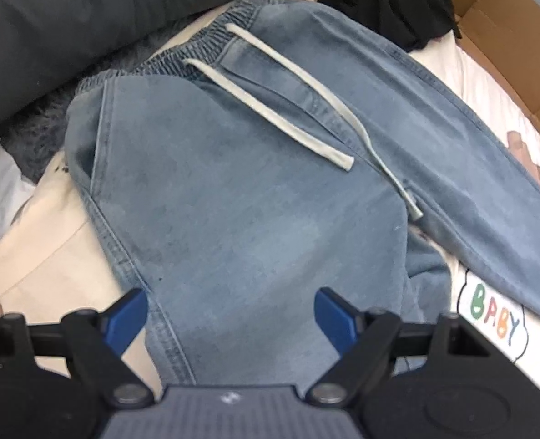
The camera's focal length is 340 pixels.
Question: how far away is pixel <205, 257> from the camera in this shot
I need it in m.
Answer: The distance between the lens and pixel <205, 257> is 0.293 m.

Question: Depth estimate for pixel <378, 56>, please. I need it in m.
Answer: The distance from the camera to pixel <378, 56> is 0.441 m.

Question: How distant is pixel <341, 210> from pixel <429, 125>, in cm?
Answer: The distance from pixel <429, 125> to pixel <341, 210> is 22.7 cm.

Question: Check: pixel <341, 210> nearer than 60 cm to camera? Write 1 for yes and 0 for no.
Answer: 1

